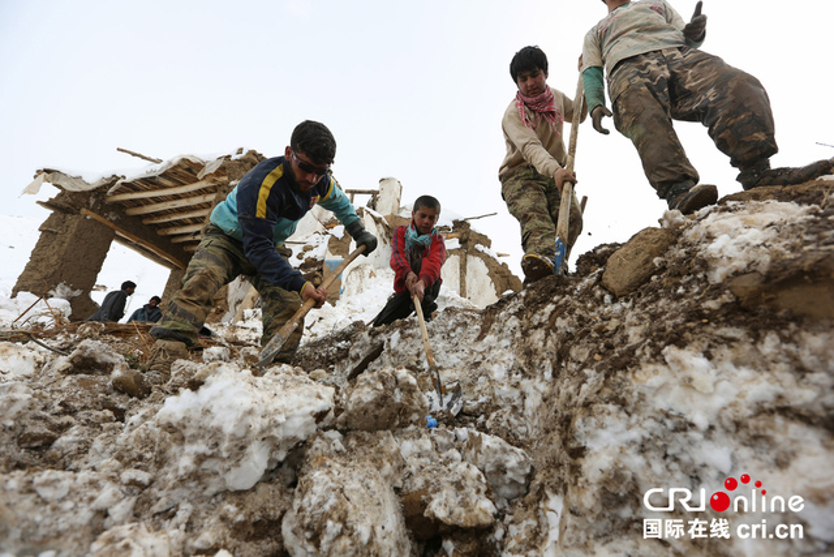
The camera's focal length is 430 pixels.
What's the z-distance of the shovel @ <567, 189> from the camera? No need to be exact.
9 ft.
Checking: how far is the rock @ <448, 498> from my camera right now? No need to be exact.
5 ft.
What's the range from the camera to the work boot @ <691, 197>? No need to be exact.
7 ft.
Please determine how far apart the shovel @ <567, 189> and the camouflage trousers @ <690, 101> are. No need to be exact.
3 ft.
Where along the depth axis is the surface at <686, 90>, counting from the camera? No need to be exact.
8 ft.
Distance of the camouflage trousers @ <690, 101> from the lens? No need to be exact.
8 ft.
